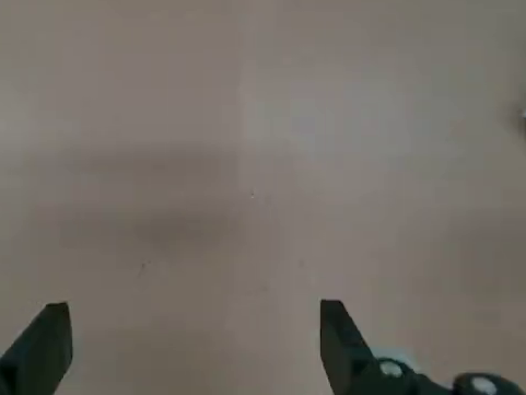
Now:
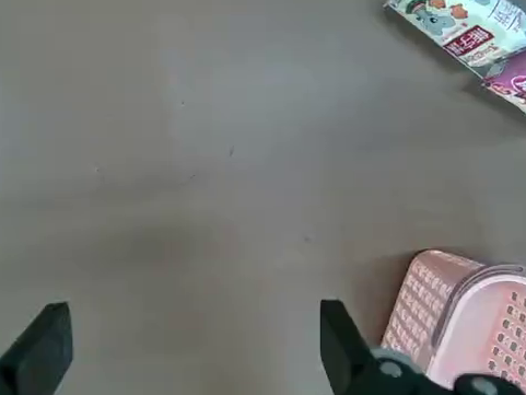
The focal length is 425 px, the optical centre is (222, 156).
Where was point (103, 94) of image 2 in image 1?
[158, 168]
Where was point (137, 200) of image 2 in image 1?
[176, 299]
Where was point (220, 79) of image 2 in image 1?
[300, 173]
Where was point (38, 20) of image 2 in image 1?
[99, 70]
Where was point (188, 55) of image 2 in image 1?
[266, 138]
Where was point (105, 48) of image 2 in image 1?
[169, 115]
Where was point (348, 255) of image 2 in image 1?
out of view
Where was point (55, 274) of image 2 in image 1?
hidden
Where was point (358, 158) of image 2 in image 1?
[458, 300]
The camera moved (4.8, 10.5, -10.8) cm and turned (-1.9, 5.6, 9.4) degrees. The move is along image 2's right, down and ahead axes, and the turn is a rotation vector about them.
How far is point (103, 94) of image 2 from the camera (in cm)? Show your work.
Match in image 1: (158, 168)
Lens distortion: small
Without the rotation = (158, 168) rotated by (1.9, -5.6, -9.4) degrees = (117, 168)
Parallax in y = 168 - 94 = 74 px
Pixels from centre = 168 - 156 = 12 px
Depth = (focal length × move down - pixels from centre × move ahead) / parallax = (425 × 10.5 - 12 × (-10.8)) / 74 = (4462.5 - (-129.6)) / 74 = 4592.1 / 74 = 62.1 cm
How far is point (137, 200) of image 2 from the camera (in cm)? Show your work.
Match in image 1: (176, 299)
Lens distortion: small
Without the rotation = (176, 299) rotated by (1.9, -5.6, -9.4) degrees = (157, 294)
Parallax in y = 294 - 200 = 94 px
Pixels from centre = 294 - 156 = 138 px
Depth = (focal length × move down - pixels from centre × move ahead) / parallax = (425 × 10.5 - 138 × (-10.8)) / 94 = (4462.5 - (-1490.4)) / 94 = 5952.9 / 94 = 63.3 cm
